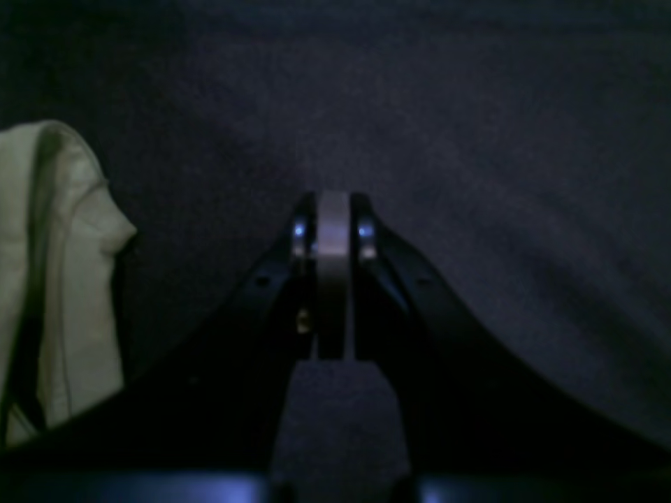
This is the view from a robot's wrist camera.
> Checking: how far is the point at column 189, row 175 from my camera right now? A rough figure will do.
I'd estimate 15 cm.
> Straight-line distance, the point at column 288, row 177 to the point at column 110, row 279? A rough figure will do.
They're about 8 cm apart.
> Looking at this photo, what's the depth of the point at column 639, row 322? A rough figure will do.
Roughly 18 cm.
> Camera distance of the point at column 82, row 161? A rough figure will do.
I'd estimate 15 cm.
> What's the distance from my viewpoint to the point at column 476, row 83? A rough figure will do.
17 cm from the camera.
> Estimate the distance between the camera and the point at column 288, row 177. A rough figure will do.
I'd estimate 16 cm.
> How far is the point at column 246, row 195 from where the picture was taken? A rough figure will do.
16 cm from the camera.
> Distance of the point at column 110, row 279 from the lens? A rough figure will do.
It's about 15 cm away.
